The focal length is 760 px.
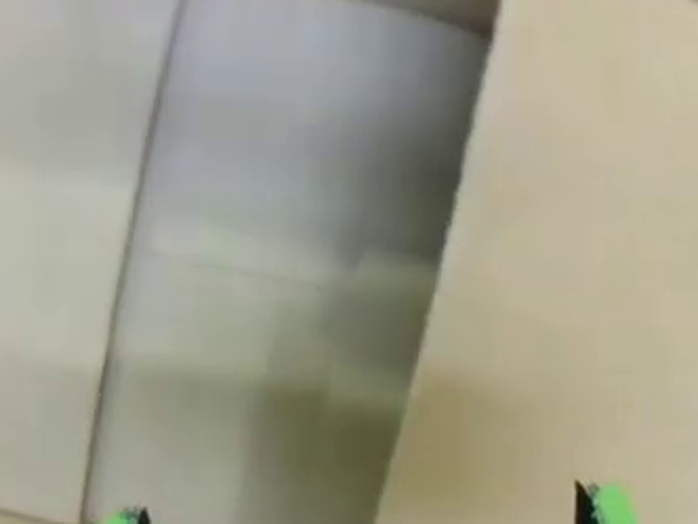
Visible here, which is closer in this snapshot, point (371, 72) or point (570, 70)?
point (570, 70)

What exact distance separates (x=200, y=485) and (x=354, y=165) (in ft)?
0.508

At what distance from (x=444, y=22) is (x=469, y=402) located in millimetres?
187

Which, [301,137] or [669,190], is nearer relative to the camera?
[669,190]

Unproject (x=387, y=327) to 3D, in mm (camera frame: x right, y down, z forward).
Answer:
(17, 28, 330)

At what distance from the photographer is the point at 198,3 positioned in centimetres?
31.6

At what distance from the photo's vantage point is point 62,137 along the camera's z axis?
0.310m

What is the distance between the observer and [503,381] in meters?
0.212

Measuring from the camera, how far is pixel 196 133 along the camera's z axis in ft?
1.044

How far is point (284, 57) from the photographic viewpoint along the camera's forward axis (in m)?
0.321

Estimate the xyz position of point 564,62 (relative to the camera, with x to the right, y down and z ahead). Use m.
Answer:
(0.061, -0.058, 0.209)

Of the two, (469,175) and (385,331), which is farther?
(385,331)

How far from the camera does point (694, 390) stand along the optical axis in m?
0.229

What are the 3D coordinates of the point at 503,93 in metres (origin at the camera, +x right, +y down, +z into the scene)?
(0.042, -0.047, 0.206)

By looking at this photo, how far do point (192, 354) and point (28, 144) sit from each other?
117mm

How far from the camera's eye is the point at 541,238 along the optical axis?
0.211 m

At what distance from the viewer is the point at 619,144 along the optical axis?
0.215 metres

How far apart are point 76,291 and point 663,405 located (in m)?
0.236

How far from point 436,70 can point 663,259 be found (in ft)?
0.480

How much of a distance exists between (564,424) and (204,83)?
0.665ft

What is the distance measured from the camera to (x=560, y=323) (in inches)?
8.45
